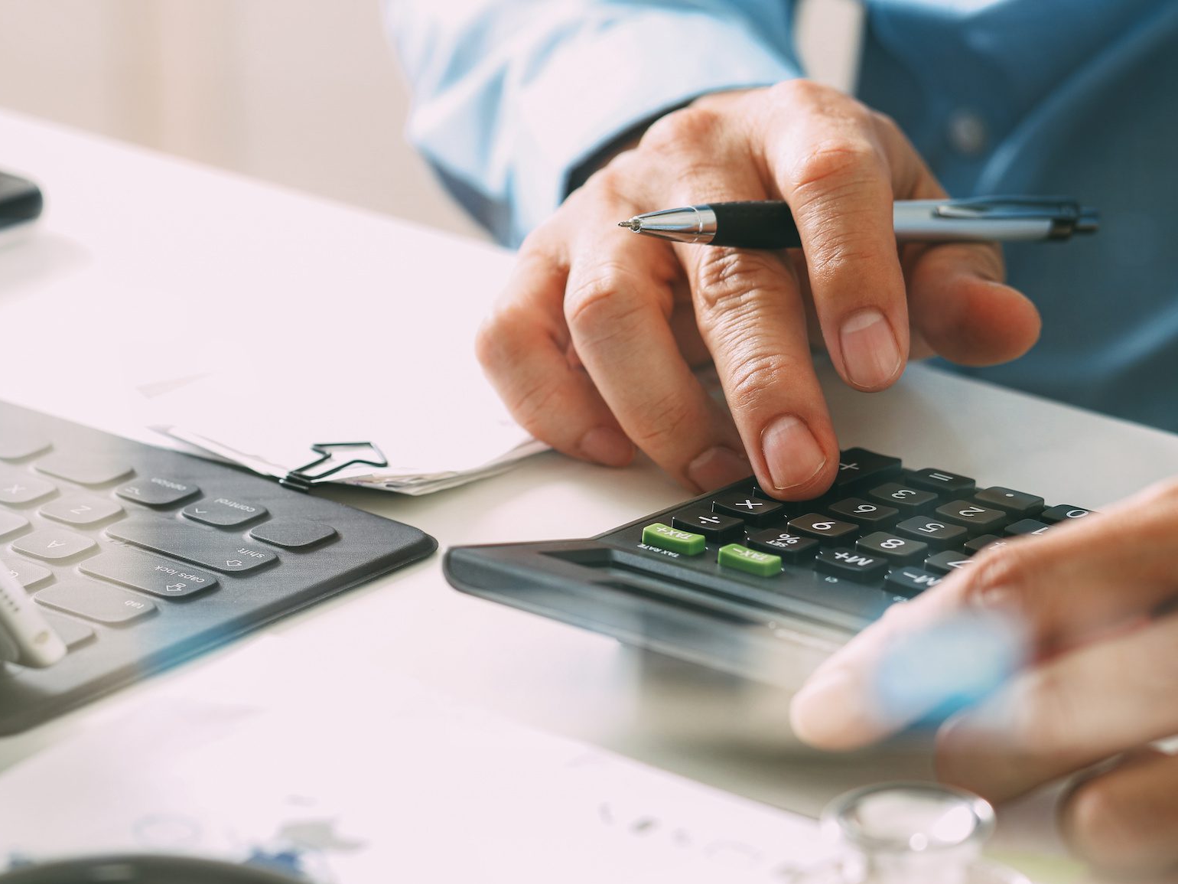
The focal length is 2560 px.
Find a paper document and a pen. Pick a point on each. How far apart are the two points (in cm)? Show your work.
Paper document: at (341, 411), depth: about 75.2 cm
Pen: at (904, 220), depth: about 74.6 cm
Offset in the image plane: about 17.4 cm
Depth offset = 75.2 - 74.6 = 0.6 cm
Total distance = sqrt(offset in the image plane^2 + depth offset^2) = sqrt(17.4^2 + 0.6^2) = 17.4 cm
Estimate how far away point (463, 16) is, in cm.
104.2
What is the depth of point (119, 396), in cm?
76.7
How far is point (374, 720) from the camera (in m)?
0.59
